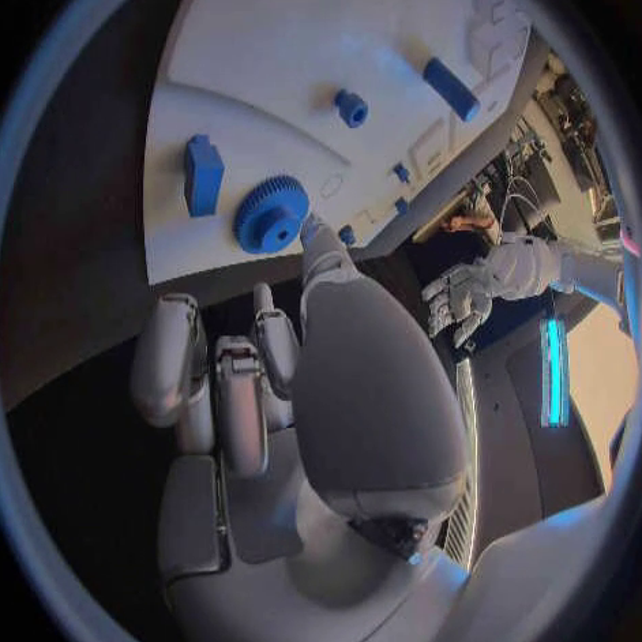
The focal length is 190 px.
Relative to the camera, the gear at (x=270, y=214) sits at a depth of 0.12 m.
As the crow flies, the blue block at (x=202, y=173) to the gear at (x=270, y=214) is 0.06 m.
The distance from the camera to the blue block at (x=202, y=173) is 0.05 m.
From the camera's viewpoint, the closer of pixel (x=395, y=172) and pixel (x=158, y=285) is pixel (x=158, y=285).
Pixel (x=421, y=141) lies at a distance from pixel (x=158, y=285) of about 0.29 m.
